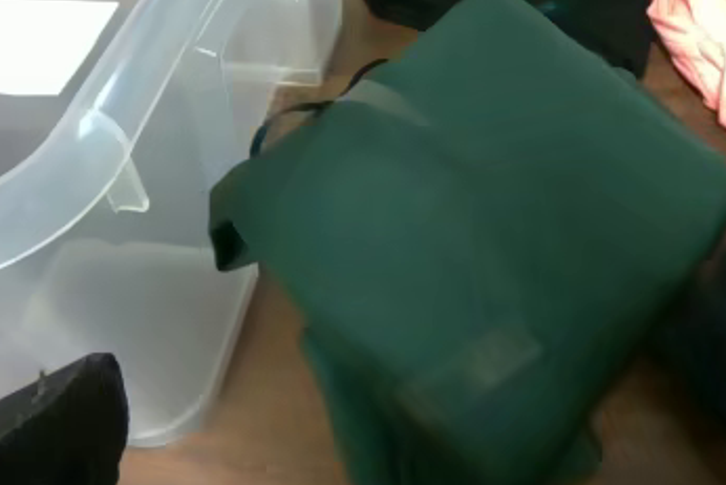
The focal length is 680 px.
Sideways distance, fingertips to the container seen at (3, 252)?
Maybe 74 millimeters to the left.
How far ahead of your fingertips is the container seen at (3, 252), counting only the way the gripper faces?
It's 21 millimeters.
